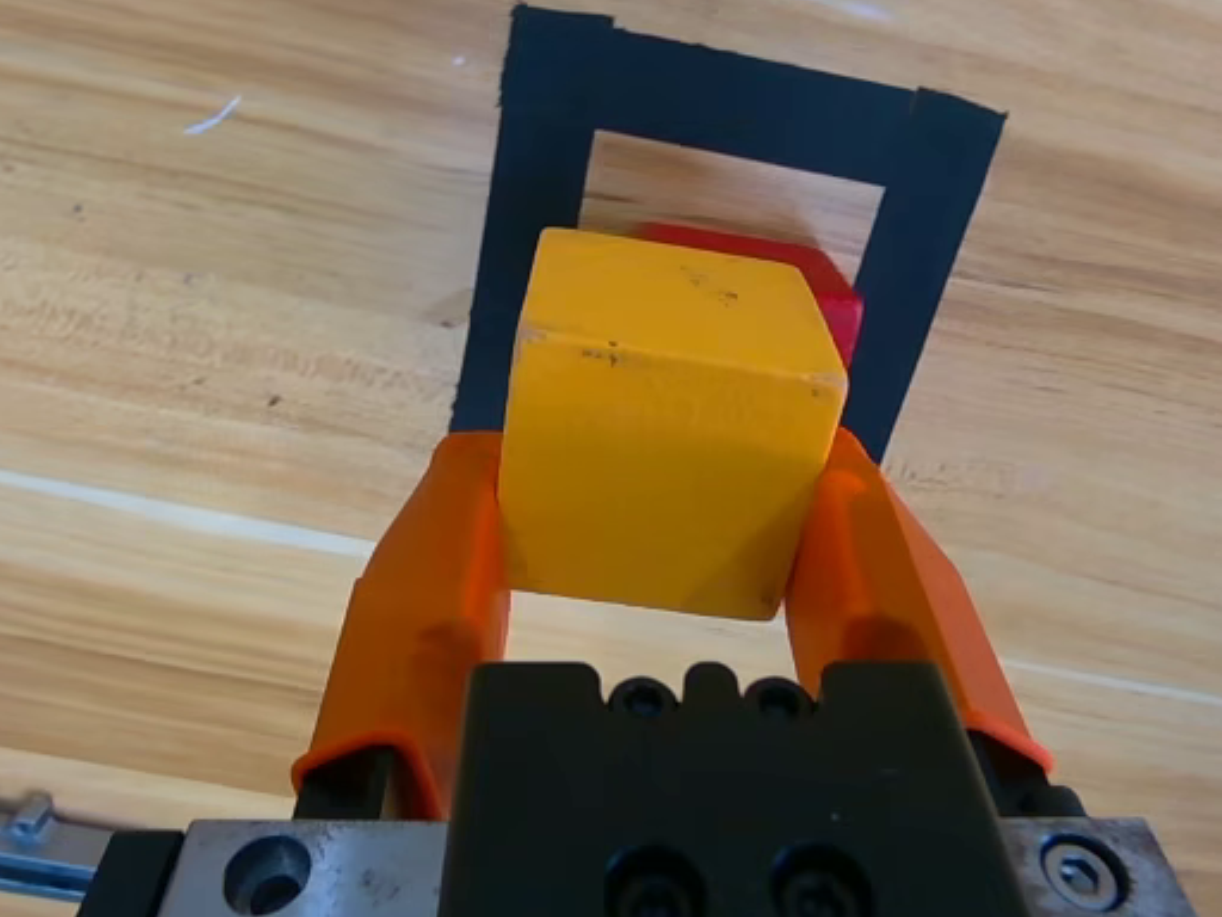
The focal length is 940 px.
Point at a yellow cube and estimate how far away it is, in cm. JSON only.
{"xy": [681, 380], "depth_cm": 11.3}
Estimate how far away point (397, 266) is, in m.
0.206
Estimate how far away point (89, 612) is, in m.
0.245
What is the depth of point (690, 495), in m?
0.120
